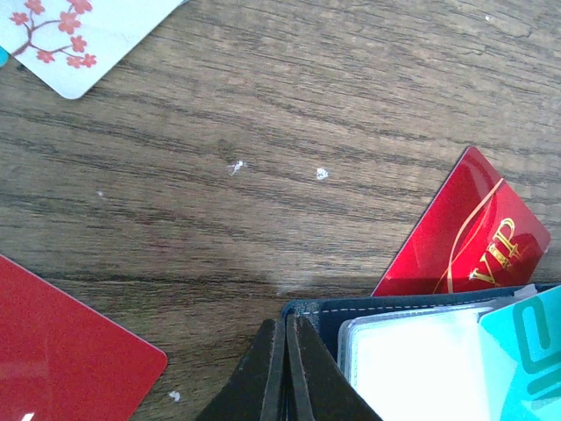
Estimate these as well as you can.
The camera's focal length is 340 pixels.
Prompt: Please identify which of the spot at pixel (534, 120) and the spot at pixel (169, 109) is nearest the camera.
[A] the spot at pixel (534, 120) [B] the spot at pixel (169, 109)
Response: B

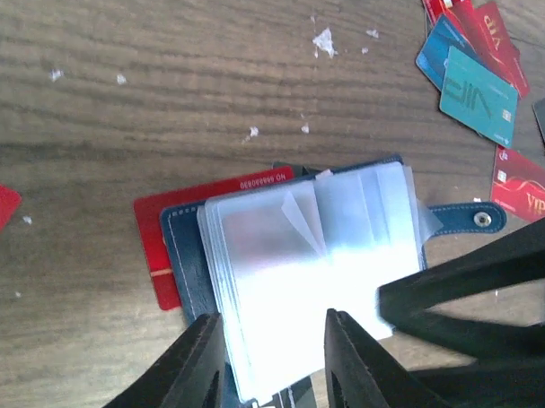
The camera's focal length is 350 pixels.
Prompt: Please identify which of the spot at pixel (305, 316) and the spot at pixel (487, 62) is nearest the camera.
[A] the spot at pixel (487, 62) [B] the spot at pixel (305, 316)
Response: B

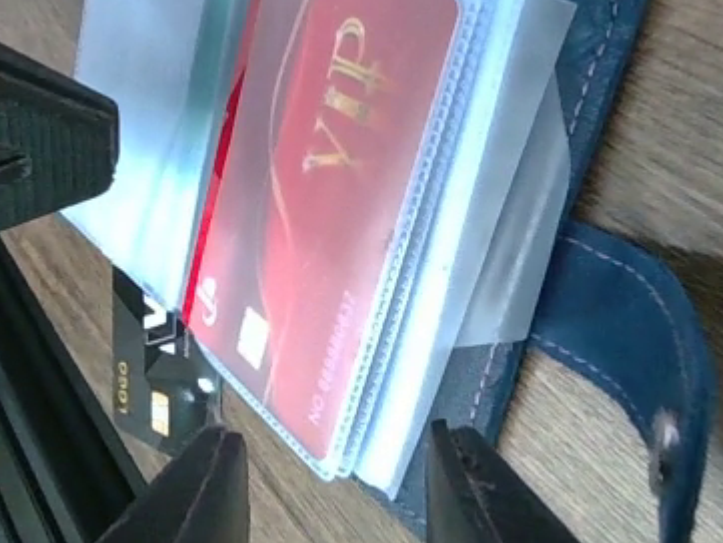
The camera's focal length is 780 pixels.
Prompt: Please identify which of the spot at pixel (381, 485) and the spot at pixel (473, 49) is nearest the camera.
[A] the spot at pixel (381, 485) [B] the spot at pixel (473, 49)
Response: B

